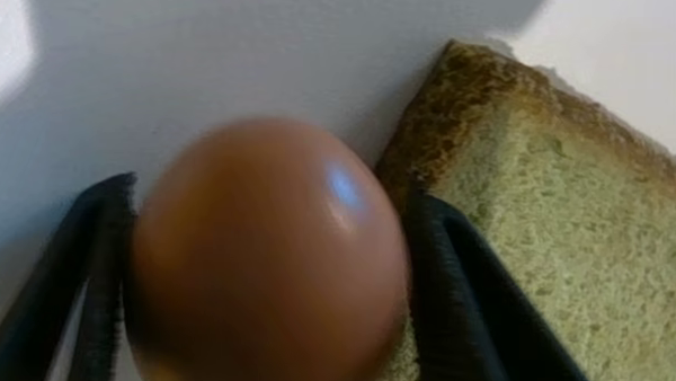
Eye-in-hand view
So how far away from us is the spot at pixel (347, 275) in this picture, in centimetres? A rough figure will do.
That's 10cm.
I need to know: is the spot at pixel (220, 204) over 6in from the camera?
No.
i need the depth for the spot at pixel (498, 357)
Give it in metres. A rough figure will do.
Approximately 0.10m.
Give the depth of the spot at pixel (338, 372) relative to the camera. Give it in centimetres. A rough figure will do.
Estimated at 10cm.
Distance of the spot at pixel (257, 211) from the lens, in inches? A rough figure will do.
Around 4in.
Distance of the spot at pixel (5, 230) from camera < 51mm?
No.
